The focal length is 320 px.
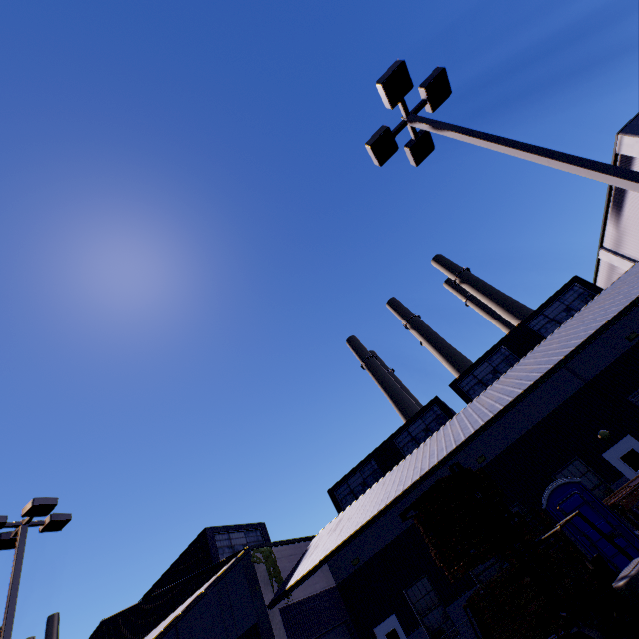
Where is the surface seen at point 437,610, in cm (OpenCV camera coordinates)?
(580, 1426, 1566)

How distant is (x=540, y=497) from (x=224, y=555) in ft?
55.6

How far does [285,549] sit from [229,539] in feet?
13.0

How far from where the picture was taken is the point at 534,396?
1691 cm

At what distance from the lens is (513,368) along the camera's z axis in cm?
1747

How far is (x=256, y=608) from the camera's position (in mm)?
14219

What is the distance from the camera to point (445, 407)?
21953 millimetres

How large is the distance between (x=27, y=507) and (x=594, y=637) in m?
15.0

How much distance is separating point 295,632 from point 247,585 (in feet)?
9.37

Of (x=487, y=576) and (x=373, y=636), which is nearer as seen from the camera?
(x=487, y=576)

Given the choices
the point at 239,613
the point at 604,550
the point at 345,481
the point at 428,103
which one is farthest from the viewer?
the point at 345,481

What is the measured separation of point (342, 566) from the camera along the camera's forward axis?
1867 cm

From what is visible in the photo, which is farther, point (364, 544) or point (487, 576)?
point (364, 544)

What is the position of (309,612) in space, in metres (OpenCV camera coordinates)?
(-0.51, 14.39, 15.69)

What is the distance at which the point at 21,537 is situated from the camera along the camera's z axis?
998 centimetres

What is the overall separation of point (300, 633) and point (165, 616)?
7.79m

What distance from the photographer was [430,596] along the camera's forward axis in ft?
52.5

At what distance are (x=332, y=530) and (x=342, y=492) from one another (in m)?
6.62

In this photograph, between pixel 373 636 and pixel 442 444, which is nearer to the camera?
pixel 442 444

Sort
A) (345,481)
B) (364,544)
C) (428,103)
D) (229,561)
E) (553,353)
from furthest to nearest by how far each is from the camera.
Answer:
(345,481) > (364,544) > (229,561) > (553,353) > (428,103)

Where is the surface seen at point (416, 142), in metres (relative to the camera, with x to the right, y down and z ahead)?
(2.55, -4.65, 8.38)

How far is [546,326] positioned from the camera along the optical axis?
20734 millimetres

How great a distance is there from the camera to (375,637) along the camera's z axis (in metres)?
16.5
